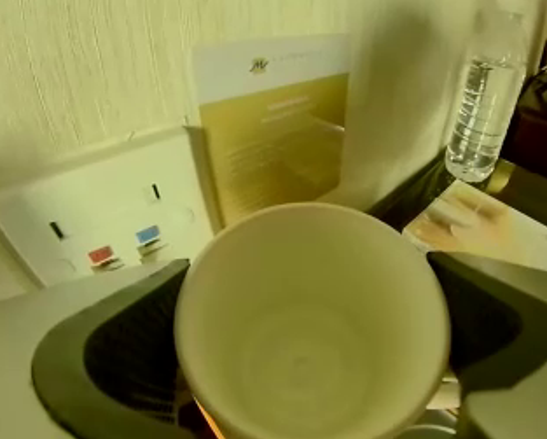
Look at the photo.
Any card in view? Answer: yes
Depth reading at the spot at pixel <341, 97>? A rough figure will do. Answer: 150 millimetres
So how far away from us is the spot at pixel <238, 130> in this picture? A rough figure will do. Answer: 124 millimetres
